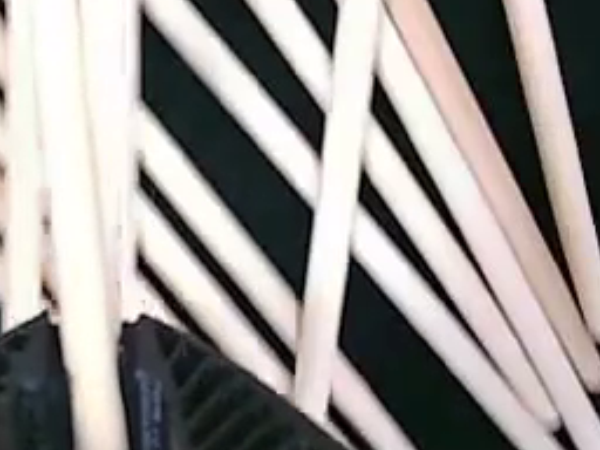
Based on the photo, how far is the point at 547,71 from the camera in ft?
0.551

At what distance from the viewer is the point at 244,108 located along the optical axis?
160 mm

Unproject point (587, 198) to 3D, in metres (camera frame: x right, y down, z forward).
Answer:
(0.046, -0.004, 0.181)

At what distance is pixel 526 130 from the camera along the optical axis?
173mm

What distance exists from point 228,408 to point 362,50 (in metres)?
0.066

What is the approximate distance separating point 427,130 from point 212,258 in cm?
3.9

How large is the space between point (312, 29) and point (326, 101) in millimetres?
11

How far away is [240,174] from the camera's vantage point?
0.166 meters

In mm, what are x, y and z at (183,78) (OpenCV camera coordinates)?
(-17, -22, 158)

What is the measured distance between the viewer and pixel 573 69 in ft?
0.566

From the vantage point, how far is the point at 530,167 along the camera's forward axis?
0.175 metres

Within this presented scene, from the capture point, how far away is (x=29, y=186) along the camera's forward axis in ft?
0.506

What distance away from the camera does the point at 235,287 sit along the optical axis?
17.2 centimetres

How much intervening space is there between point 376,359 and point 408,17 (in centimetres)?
5.9

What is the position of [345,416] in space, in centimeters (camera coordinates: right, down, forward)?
(0.8, 3.3, 18.5)

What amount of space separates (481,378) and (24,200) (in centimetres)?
8.4

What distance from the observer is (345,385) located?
181mm

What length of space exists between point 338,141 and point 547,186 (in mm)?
36
